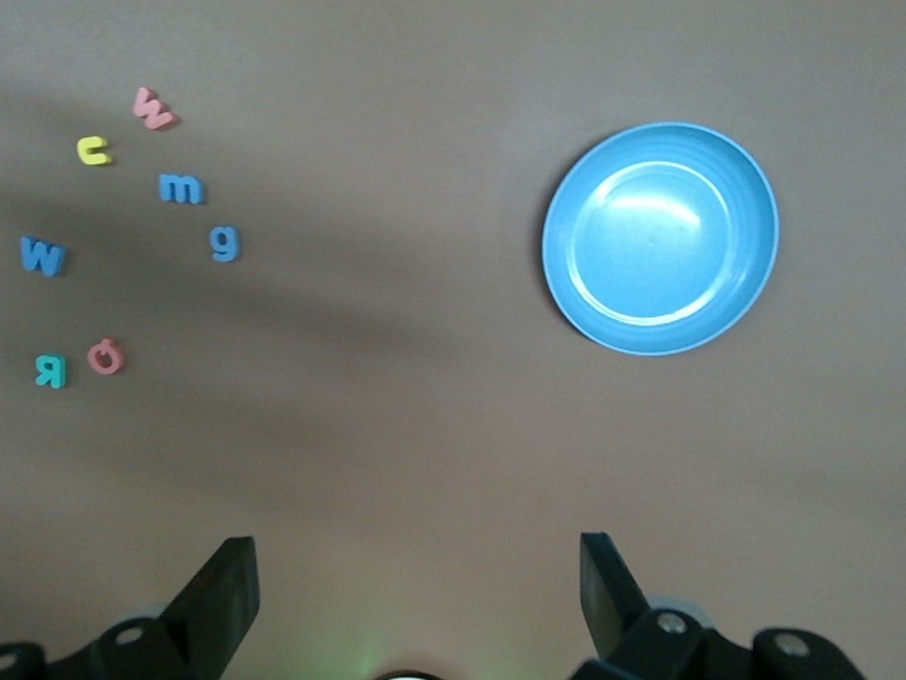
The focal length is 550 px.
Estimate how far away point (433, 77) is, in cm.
46.6
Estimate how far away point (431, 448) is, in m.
0.557
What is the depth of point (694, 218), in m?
0.476
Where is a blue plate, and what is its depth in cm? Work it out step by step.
Position in the image: (661, 227)
Edge pixels: (542, 238), (777, 238)
Size in the image = 777 − 542 = 235 px
Physical size ≈ 19.7 cm
Distance = focal length × physical size ÷ size in the image = 550 × 19.7 ÷ 235 = 46.1 cm
